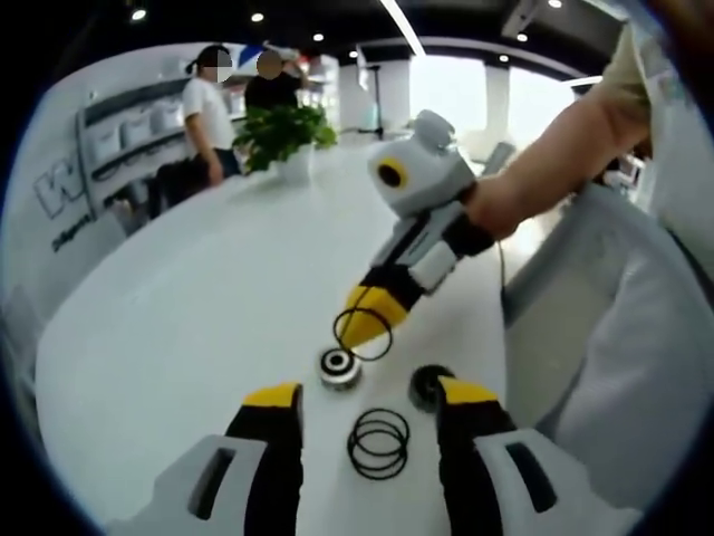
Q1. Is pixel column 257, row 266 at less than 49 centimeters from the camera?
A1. yes

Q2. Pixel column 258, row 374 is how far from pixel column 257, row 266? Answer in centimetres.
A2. about 20.3 centimeters

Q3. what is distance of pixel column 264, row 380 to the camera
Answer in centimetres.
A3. about 20.2 centimeters

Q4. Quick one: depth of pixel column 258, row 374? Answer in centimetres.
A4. about 20.7 centimeters

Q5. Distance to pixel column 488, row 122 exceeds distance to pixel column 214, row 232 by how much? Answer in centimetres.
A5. about 276.0 centimeters

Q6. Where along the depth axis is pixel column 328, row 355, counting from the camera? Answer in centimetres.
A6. about 20.2 centimeters

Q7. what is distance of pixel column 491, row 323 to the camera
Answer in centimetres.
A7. about 24.0 centimeters

